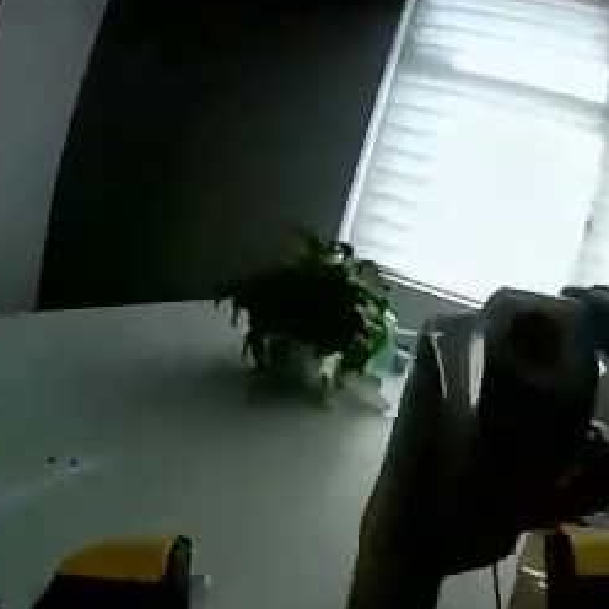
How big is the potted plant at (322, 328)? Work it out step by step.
Real size ≈ 30.5 cm
Edge pixels: (277, 266), (355, 374)
Apparent size = √((355 − 277)² + (374 − 266)²) = 133 px
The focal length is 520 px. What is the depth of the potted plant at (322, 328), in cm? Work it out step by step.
Depth = focal length × real size ÷ apparent size = 520 × 30.5 ÷ 133 = 119.2 cm
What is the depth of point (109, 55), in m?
3.282
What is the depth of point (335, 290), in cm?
113.0
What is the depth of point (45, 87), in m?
2.350
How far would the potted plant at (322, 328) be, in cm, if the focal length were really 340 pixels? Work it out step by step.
Depth = focal length × real size ÷ apparent size = 340 × 30.5 ÷ 133 = 78.0 cm
